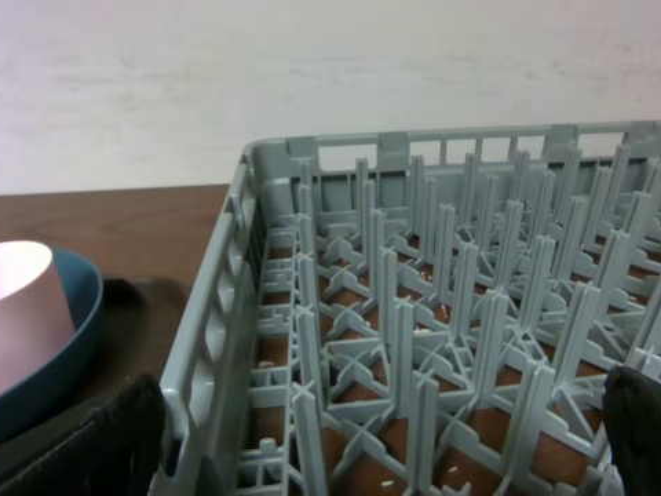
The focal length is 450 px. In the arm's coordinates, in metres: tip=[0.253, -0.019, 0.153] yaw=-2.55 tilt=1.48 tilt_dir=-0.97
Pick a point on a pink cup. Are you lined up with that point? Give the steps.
Pink cup: at (6, 325)
Spot straight below the gripper: below the image
Error right in the image ≈ -0.215 m
Error up in the image ≈ 0.130 m
Image right, in the arm's axes = (cos(yaw), sin(yaw)) = (cos(-2.55), sin(-2.55)) = (-0.830, -0.558)
Image up, in the arm's axes = (-sin(yaw), cos(yaw)) = (0.558, -0.830)
Move = error right × image right + error up × image up = -0.215 × (-0.830, -0.558) + 0.130 × (0.558, -0.830) = (0.251, 0.012) m
Target = tip + move = (0.253, -0.019) + (0.251, 0.012) = (0.504, -0.007) m
Length of the move = √(0.251² + 0.012²) = 0.251 m
Lined up (within 0.02 m)? 0.251 ≥ 0.02, so no
